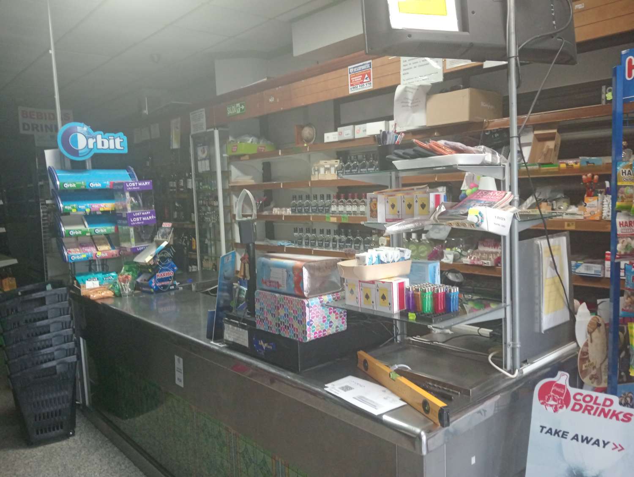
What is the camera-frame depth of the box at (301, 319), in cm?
171.0
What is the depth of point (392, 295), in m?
1.462
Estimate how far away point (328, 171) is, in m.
3.810
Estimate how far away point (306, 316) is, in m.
1.645
